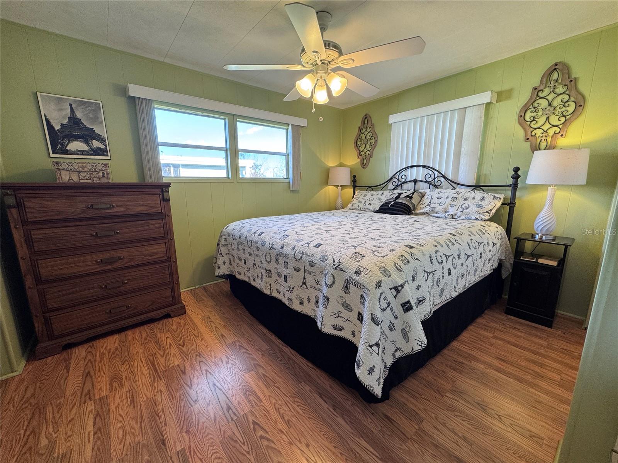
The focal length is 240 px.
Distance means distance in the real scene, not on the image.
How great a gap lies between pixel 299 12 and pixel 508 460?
7.64ft

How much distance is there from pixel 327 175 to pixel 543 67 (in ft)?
8.55

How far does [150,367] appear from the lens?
1.58 m

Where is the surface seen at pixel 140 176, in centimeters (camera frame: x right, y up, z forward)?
(-166, 54, 239)

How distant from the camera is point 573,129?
206 cm

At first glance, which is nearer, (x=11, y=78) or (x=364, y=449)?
(x=364, y=449)

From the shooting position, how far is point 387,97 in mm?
3293

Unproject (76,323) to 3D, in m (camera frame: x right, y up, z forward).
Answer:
(-1.70, -0.67, 1.77)

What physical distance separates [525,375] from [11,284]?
3.43 metres

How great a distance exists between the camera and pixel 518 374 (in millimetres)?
1501

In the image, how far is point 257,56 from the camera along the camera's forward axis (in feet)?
7.56

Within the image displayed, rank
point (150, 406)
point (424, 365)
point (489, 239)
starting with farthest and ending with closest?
point (489, 239) → point (424, 365) → point (150, 406)

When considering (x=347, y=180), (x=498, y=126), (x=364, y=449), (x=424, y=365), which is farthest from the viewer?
(x=347, y=180)

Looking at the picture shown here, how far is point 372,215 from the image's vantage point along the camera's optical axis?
2.72 metres

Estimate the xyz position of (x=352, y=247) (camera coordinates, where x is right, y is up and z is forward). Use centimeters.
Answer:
(25, -9, 140)

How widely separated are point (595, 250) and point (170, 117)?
4129 millimetres

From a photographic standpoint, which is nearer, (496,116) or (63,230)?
(63,230)

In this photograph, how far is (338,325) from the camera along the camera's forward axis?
1.27 metres

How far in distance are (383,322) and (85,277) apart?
2.08 meters

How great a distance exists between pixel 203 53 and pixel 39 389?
278 centimetres

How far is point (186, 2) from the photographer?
1612 millimetres

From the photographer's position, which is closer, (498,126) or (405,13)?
(405,13)

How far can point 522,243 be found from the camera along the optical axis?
229 centimetres
